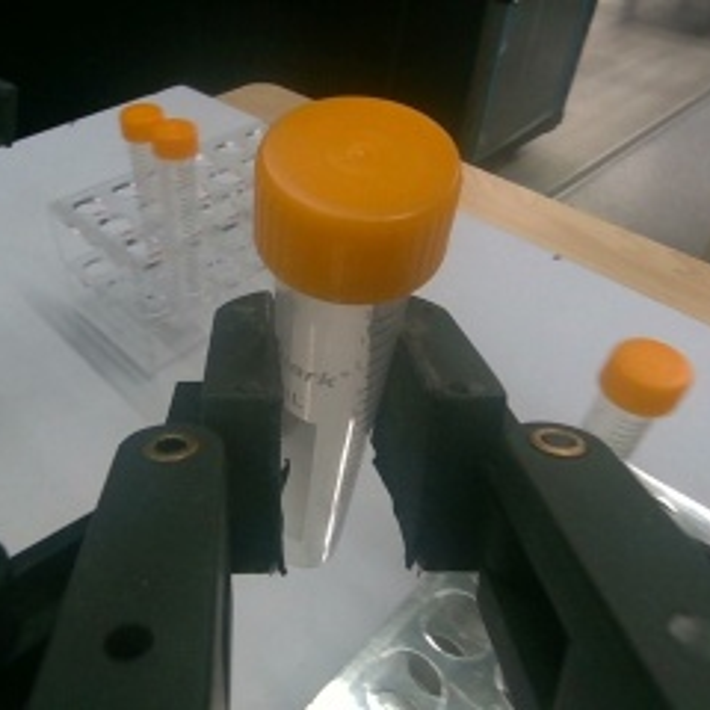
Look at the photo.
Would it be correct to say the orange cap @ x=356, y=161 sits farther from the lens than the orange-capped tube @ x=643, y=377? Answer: no
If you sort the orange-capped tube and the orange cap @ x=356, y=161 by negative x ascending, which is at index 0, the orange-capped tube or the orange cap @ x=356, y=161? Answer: the orange-capped tube
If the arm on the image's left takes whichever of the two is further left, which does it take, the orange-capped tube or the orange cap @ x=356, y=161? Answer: the orange cap
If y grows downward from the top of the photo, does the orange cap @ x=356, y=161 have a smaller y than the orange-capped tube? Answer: yes
